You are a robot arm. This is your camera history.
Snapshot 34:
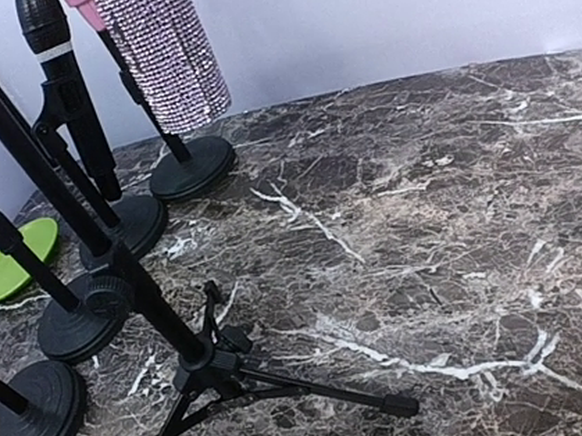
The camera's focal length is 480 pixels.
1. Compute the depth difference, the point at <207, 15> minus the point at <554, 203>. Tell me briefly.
Roughly 23.7 cm farther from the camera.
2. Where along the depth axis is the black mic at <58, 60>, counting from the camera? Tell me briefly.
Somewhere near 38.9 cm.
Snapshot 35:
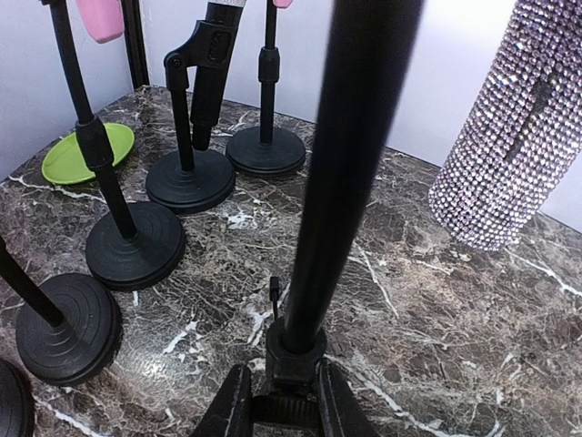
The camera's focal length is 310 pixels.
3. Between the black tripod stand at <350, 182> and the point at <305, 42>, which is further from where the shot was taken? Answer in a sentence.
The point at <305, 42> is more distant.
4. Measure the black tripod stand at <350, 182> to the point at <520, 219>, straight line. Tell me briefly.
About 7.7 cm.
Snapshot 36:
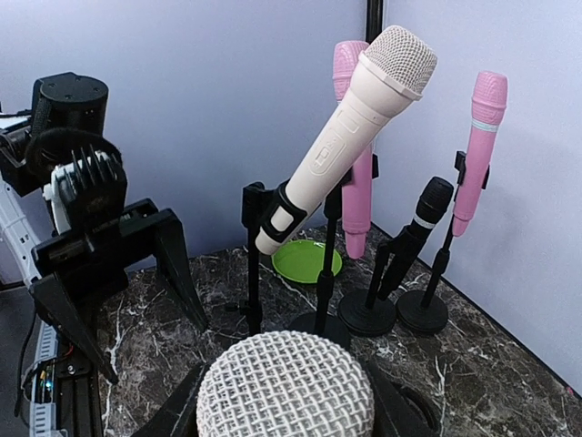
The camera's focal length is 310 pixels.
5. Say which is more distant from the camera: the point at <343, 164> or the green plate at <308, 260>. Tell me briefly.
the green plate at <308, 260>
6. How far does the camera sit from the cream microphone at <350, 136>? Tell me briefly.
Roughly 20.5 cm from the viewpoint.
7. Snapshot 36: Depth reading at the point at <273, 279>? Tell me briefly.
63.4 cm.
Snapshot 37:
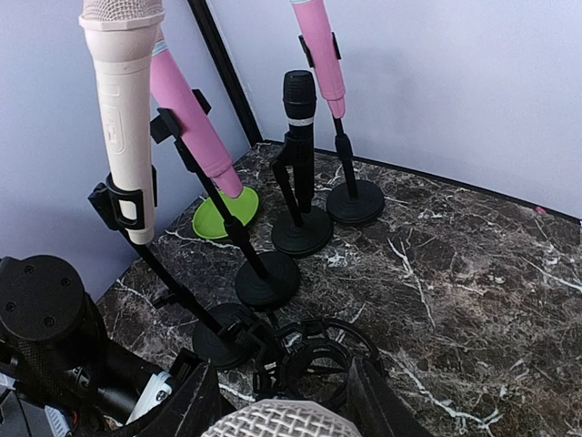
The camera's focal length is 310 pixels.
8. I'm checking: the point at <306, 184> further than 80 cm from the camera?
no
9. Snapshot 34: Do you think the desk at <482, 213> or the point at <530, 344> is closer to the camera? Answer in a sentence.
The point at <530, 344> is closest.
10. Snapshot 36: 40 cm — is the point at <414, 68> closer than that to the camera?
yes
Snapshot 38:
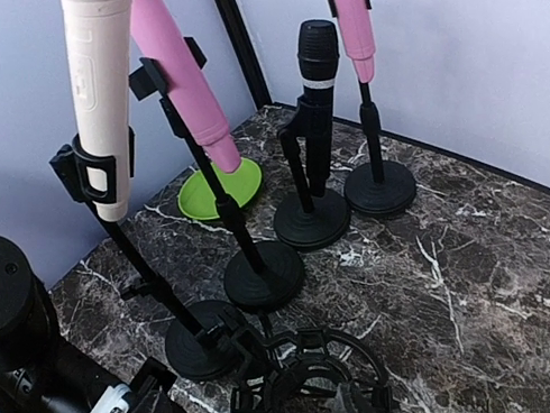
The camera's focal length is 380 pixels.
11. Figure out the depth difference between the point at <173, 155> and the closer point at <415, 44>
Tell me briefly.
Roughly 23.3 cm farther from the camera.
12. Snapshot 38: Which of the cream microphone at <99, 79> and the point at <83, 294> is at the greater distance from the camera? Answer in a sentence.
The more distant is the point at <83, 294>.
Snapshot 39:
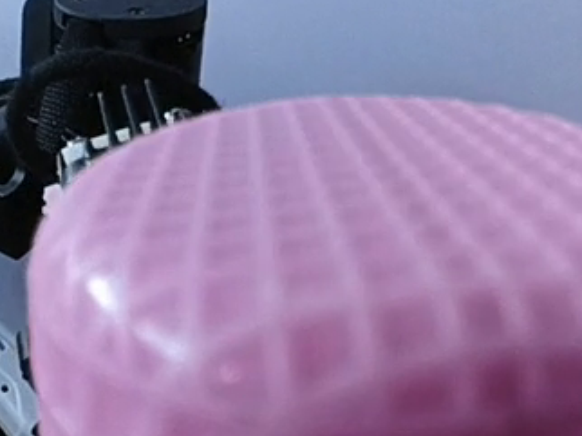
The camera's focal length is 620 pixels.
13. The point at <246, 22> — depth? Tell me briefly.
51.9 cm or so.
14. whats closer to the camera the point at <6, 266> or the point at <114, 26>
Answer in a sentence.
That's the point at <114, 26>.
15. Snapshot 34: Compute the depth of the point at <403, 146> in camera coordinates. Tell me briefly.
Roughly 44.3 cm.
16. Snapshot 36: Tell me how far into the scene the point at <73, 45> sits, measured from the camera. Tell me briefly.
Roughly 42.3 cm from the viewpoint.
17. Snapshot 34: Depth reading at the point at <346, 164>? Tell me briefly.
Depth: 45.5 cm.
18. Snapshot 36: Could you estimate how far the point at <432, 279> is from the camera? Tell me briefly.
Depth: 49.7 cm.
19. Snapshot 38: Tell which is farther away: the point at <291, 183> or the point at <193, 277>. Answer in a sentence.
The point at <291, 183> is more distant.
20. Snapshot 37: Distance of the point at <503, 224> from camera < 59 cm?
yes
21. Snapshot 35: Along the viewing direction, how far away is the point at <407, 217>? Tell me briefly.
Estimated at 35.7 cm.
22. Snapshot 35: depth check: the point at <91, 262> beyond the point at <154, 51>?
no
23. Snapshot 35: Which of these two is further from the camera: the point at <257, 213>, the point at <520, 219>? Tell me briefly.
Probably the point at <257, 213>.
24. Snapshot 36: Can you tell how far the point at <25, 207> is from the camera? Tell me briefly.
About 51.3 cm from the camera.
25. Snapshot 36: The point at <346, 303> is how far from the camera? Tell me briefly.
Roughly 55.5 cm from the viewpoint.
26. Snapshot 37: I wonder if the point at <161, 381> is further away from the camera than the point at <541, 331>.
no
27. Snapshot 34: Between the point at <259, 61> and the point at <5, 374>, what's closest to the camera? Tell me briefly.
Going with the point at <5, 374>.
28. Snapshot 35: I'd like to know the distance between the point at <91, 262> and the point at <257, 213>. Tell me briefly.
About 18.6 cm.
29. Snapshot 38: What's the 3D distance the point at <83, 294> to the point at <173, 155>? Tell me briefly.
Close to 32.1 cm.
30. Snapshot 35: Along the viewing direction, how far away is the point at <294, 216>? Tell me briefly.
34.6 cm.
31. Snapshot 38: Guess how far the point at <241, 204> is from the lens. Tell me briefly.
Roughly 60.0 cm from the viewpoint.
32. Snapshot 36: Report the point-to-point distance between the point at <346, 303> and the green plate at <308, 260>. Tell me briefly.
Around 15.3 cm, point to point.
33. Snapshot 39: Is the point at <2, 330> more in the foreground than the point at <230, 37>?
yes
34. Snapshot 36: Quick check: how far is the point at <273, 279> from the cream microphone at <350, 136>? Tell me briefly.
roughly 47.0 cm
